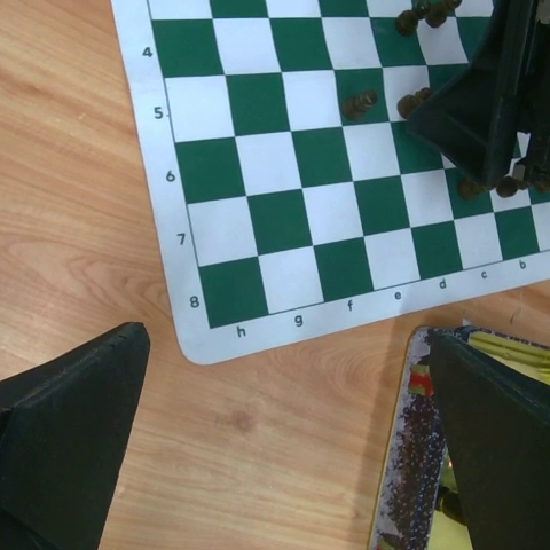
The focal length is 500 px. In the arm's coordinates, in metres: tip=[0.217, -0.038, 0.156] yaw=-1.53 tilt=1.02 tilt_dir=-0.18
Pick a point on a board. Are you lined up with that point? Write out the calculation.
Board: at (324, 237)
Where the gripper would land if lowered straight down: (202, 335)
Gap right in the picture: about 0.077 m
Gap up in the picture: about 0.063 m
Picture right, in the arm's axes = (cos(yaw), sin(yaw)) = (cos(-1.53), sin(-1.53)) = (0.041, -0.999)
Picture up, in the arm's axes = (-sin(yaw), cos(yaw)) = (0.999, 0.041)
Move = gap right * picture right + gap up * picture up = 0.077 * (0.041, -0.999) + 0.063 * (0.999, 0.041) = (0.066, -0.074) m
Target = tip + move = (0.217, -0.038) + (0.066, -0.074) = (0.283, -0.112) m
Length of the move = sqrt(0.066^2 + (-0.074)^2) = 0.099 m
Lined up (within 0.02 m)? 0.099 >= 0.02, so no
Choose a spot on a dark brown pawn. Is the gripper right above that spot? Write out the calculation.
Dark brown pawn: at (359, 103)
Where the gripper would land if lowered straight down: (202, 335)
Gap right in the picture: about 0.089 m
Gap up in the picture: about 0.146 m
Picture right, in the arm's axes = (cos(yaw), sin(yaw)) = (cos(-1.53), sin(-1.53)) = (0.041, -0.999)
Picture up, in the arm's axes = (-sin(yaw), cos(yaw)) = (0.999, 0.041)
Move = gap right * picture right + gap up * picture up = 0.089 * (0.041, -0.999) + 0.146 * (0.999, 0.041) = (0.150, -0.083) m
Target = tip + move = (0.217, -0.038) + (0.150, -0.083) = (0.367, -0.121) m
Length of the move = sqrt(0.150^2 + (-0.083)^2) = 0.171 m
Lined up (within 0.02 m)? 0.171 >= 0.02, so no
